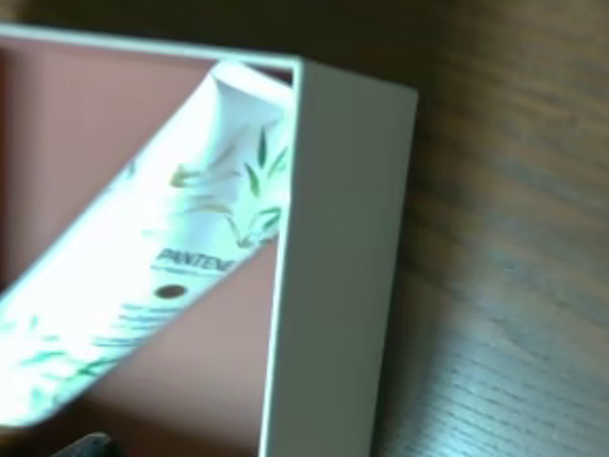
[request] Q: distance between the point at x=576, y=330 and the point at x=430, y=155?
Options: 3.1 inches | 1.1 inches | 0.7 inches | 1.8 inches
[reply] 3.1 inches
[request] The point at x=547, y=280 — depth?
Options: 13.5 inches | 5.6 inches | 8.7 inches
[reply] 8.7 inches
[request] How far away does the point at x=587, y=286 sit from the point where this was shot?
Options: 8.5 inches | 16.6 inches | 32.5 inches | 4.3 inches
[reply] 8.5 inches
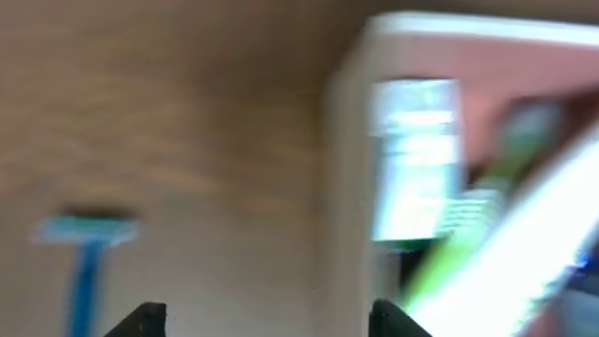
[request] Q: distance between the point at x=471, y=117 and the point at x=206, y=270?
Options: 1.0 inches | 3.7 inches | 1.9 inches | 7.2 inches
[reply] 7.2 inches
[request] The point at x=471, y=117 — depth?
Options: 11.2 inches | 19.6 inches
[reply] 11.2 inches
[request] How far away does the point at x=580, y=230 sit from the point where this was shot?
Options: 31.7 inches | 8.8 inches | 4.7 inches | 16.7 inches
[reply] 8.8 inches
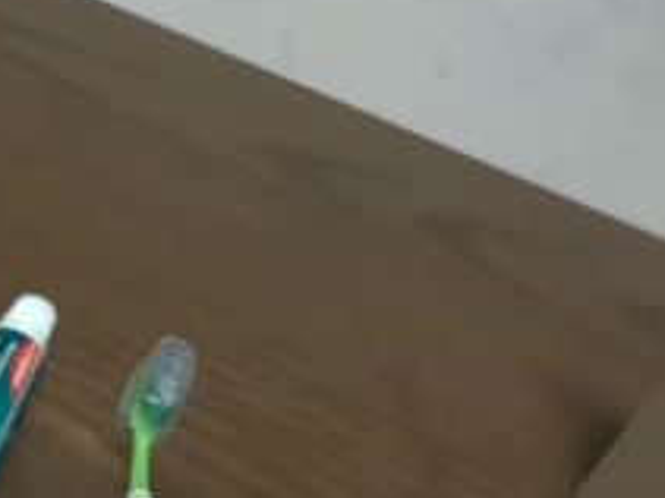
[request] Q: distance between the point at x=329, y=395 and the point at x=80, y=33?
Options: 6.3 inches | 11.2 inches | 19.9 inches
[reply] 11.2 inches
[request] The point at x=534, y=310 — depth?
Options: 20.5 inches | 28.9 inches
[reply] 20.5 inches
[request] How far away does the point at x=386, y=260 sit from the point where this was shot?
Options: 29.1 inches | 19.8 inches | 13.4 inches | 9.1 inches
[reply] 19.8 inches
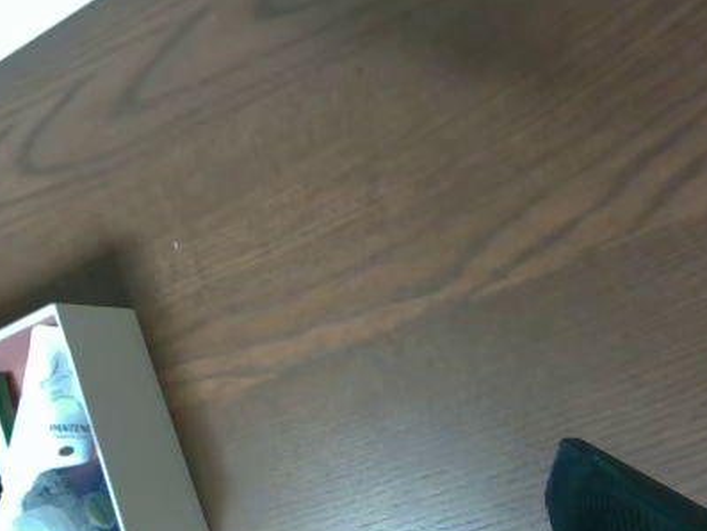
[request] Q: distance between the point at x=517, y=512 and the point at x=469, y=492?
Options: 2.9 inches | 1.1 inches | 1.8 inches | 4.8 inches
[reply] 1.1 inches
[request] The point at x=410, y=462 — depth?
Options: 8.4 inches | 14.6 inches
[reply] 14.6 inches
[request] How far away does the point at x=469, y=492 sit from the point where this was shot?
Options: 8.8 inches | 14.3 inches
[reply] 14.3 inches
